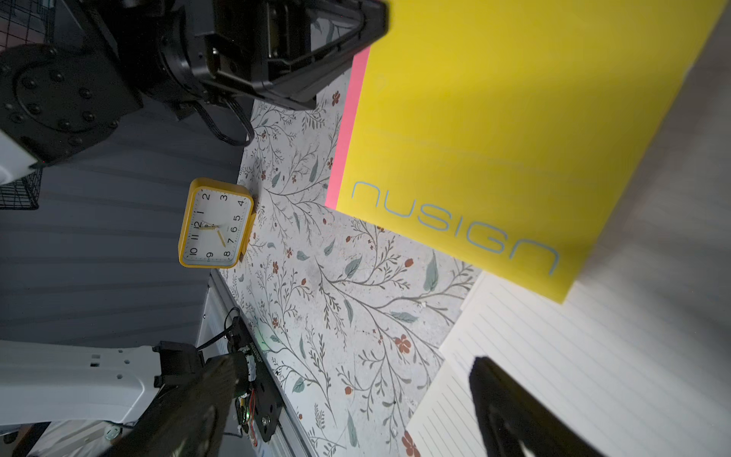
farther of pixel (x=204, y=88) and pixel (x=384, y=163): pixel (x=204, y=88)
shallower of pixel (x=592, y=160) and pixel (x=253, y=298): pixel (x=592, y=160)
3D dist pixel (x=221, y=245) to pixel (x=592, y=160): 50.5 cm
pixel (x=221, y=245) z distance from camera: 47.0 cm
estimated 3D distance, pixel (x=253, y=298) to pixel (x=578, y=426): 43.3 cm
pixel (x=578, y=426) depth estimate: 14.0 cm
